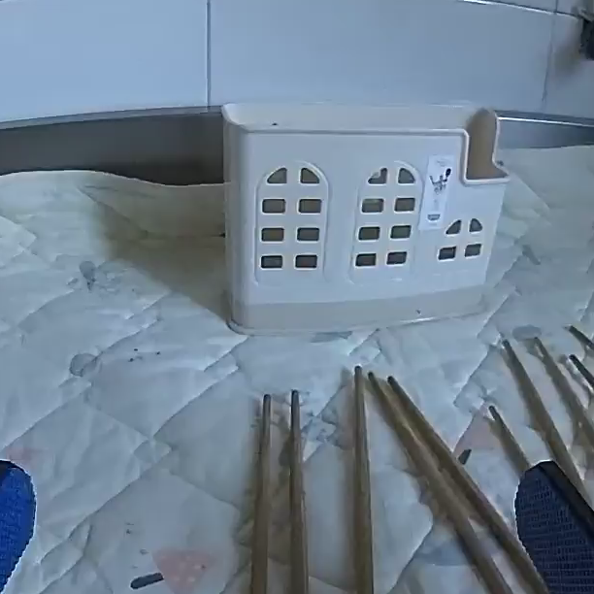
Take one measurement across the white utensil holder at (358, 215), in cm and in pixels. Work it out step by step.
Real size ≈ 15.3 cm
Opposite edges: (365, 108), (365, 326)
Size in the image = 326 - 108 = 218 px
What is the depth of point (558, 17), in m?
0.496
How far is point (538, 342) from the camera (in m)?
0.400
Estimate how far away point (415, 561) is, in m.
0.253
